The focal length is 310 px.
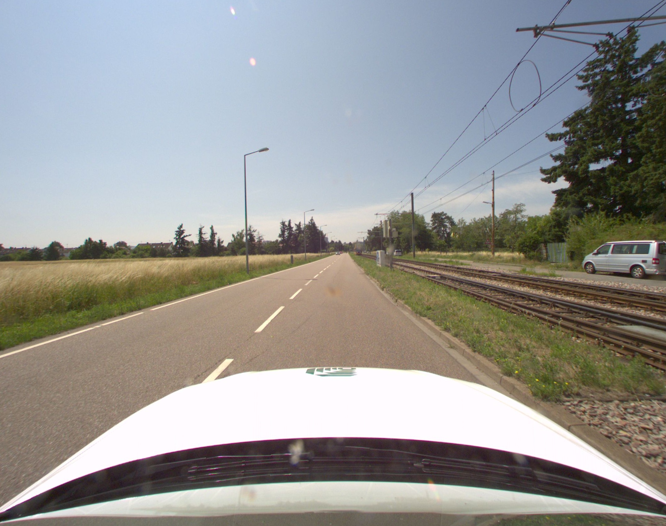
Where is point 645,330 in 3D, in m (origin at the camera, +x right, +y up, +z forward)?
(5.44, -1.16, 5.54)

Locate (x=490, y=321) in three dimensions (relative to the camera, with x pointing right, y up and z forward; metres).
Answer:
(2.76, -1.02, 5.54)

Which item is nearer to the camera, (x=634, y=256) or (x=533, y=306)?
(x=533, y=306)

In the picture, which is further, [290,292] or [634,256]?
[634,256]

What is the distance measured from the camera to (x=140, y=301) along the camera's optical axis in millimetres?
9226

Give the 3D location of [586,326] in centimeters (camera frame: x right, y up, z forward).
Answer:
(501, -125, 626)

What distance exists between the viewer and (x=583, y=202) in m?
30.0

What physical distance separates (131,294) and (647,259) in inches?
914

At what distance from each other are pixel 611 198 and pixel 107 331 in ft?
126

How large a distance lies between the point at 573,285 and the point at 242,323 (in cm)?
1338

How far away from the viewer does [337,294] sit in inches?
452

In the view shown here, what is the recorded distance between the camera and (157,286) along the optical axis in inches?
466

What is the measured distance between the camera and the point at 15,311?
6787 millimetres

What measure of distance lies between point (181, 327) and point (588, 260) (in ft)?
75.8

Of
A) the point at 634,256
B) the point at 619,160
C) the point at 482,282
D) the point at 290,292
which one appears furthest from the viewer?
the point at 619,160

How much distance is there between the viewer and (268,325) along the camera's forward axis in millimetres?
6597

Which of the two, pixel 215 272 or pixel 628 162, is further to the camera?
pixel 628 162

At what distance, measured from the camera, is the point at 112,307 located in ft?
27.7

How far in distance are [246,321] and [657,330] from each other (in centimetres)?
772

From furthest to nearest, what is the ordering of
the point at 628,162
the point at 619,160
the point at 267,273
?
the point at 619,160 → the point at 628,162 → the point at 267,273

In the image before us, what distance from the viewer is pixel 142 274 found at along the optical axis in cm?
1106

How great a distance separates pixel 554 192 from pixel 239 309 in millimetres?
37878

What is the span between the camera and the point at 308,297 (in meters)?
10.7
